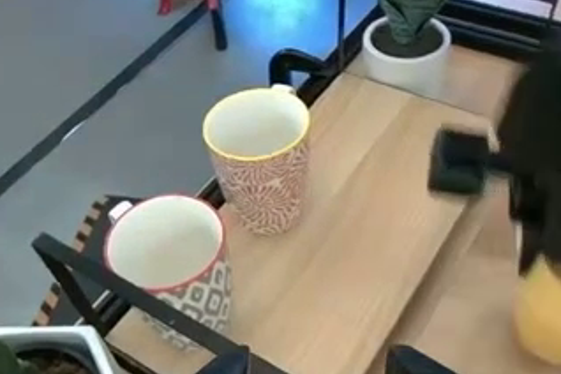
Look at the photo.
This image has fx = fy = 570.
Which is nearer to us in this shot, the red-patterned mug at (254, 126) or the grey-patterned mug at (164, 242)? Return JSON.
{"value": "grey-patterned mug"}

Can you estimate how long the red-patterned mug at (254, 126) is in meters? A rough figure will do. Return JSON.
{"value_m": 0.13}

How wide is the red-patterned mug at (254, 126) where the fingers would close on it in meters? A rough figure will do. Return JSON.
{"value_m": 0.08}

